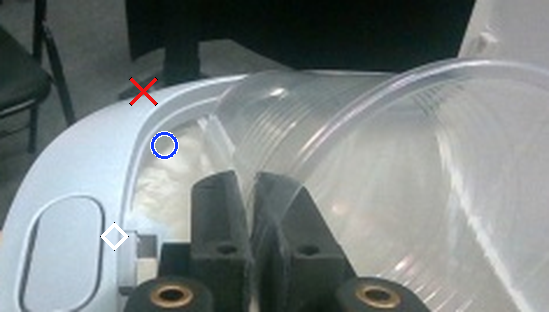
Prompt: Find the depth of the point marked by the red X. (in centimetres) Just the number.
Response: 166.6

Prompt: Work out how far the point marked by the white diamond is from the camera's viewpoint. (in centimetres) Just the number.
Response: 13.3

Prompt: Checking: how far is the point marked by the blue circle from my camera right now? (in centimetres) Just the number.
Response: 19.6

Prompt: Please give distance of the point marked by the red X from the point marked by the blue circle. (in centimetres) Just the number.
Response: 153.7

